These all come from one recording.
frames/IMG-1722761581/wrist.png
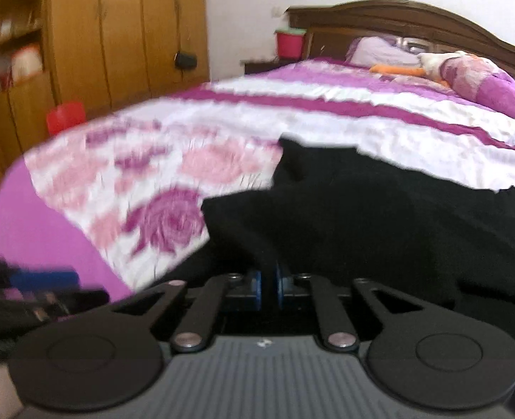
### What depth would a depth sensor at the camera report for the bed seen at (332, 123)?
Around 43.3 cm.

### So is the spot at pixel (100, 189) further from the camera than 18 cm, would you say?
Yes.

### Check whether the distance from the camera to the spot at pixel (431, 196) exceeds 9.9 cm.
Yes.

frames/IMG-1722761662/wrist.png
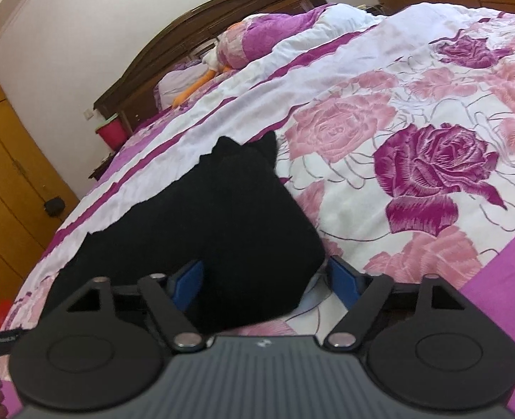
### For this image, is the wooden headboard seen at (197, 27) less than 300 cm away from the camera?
Yes.

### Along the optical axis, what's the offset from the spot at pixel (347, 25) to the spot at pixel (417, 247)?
Around -50.4 cm.

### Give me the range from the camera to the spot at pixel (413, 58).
Around 25.8 cm.

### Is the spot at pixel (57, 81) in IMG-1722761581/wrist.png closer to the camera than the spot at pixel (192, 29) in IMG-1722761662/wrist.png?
Yes.

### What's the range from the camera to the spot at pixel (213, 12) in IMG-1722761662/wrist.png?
Around 159.4 cm.

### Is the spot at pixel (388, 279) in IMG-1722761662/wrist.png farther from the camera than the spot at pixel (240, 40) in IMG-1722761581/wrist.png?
No.

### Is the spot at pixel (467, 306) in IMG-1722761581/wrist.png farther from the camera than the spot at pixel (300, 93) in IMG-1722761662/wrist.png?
No.

